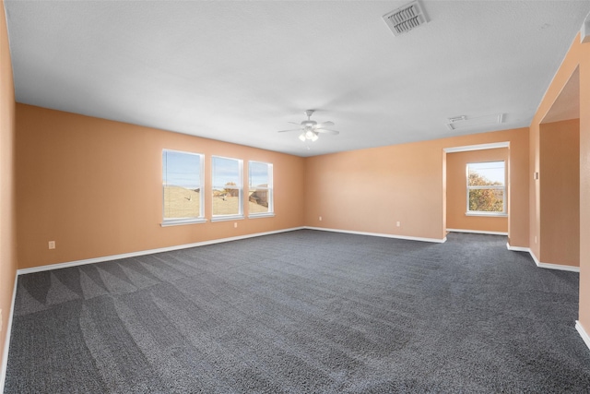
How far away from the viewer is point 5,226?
2.01 metres

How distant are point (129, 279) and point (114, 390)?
2294mm

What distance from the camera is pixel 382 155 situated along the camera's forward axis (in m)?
6.86

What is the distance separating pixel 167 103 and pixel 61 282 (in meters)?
2.79

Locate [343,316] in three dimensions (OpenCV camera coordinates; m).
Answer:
(0.46, 1.14, 2.36)

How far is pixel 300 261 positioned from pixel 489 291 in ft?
8.49

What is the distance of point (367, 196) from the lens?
7.16m

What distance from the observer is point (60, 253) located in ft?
12.9

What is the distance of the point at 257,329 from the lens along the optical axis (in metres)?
2.14

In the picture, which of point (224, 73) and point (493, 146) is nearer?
point (224, 73)

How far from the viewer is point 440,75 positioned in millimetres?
2836

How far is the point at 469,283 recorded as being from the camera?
10.6 feet

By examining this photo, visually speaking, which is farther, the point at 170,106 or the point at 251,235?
the point at 251,235

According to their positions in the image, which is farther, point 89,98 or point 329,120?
point 329,120

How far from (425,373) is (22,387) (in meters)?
2.50

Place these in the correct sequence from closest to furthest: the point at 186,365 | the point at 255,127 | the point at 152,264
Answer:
the point at 186,365 < the point at 152,264 < the point at 255,127

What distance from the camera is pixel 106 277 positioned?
3.48 metres

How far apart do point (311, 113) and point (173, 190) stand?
3358 millimetres

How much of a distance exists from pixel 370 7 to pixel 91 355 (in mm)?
3229

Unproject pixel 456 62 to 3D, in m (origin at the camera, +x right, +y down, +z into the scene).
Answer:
(1.67, -1.39, 2.56)

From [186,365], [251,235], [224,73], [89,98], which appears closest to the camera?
[186,365]

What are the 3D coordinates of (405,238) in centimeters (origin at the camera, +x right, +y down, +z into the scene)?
(284, 107, 641)

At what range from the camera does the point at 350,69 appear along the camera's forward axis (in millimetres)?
2682
